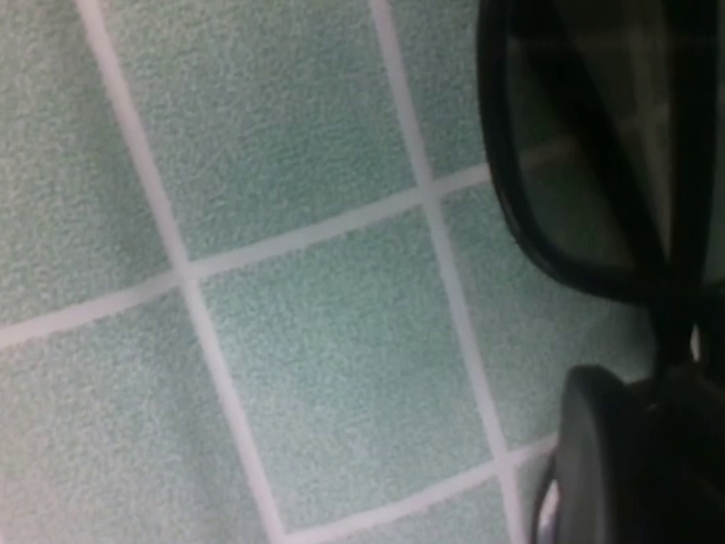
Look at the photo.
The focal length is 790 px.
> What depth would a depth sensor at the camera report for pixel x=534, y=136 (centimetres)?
12.1 cm
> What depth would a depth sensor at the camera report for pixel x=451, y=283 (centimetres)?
12.8 cm
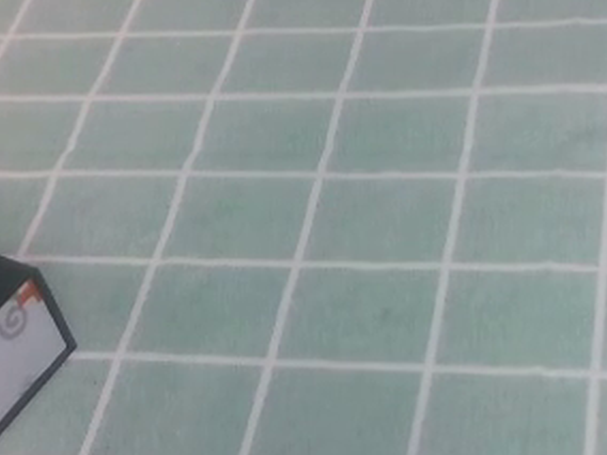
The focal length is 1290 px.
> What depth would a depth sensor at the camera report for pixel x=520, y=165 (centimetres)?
42.5 cm
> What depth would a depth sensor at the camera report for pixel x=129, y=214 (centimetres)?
44.2 cm
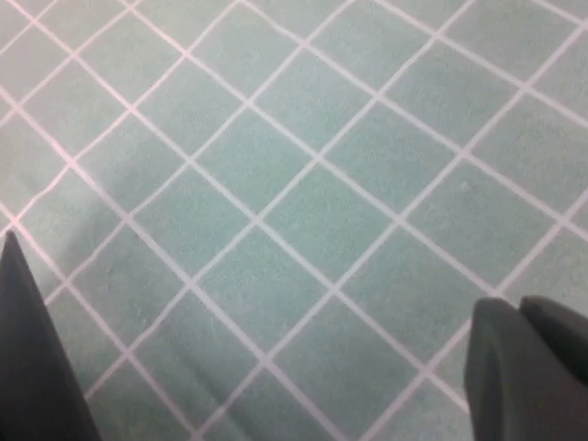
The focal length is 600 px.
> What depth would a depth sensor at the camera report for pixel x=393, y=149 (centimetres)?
27.4 cm
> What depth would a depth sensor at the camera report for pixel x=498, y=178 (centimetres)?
25.7 cm
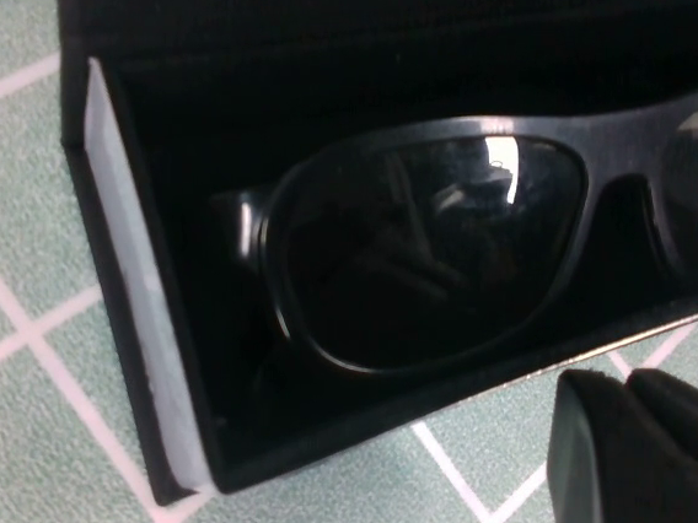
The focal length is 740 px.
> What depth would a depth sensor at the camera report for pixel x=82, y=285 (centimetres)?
15.4 cm
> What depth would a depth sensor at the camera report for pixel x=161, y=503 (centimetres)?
15.0 cm
